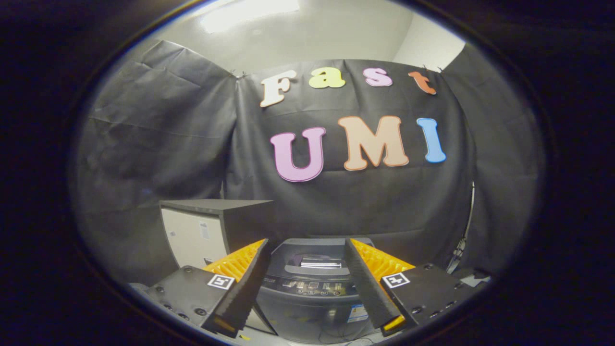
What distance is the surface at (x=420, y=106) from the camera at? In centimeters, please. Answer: 66.7 cm.
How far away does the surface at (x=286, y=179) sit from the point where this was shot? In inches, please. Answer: 30.0 in.
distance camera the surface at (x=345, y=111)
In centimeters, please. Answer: 74.4 cm.
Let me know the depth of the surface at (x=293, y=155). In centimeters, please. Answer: 76.9 cm.
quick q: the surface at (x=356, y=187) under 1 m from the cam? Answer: Yes.
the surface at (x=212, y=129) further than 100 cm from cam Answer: No.
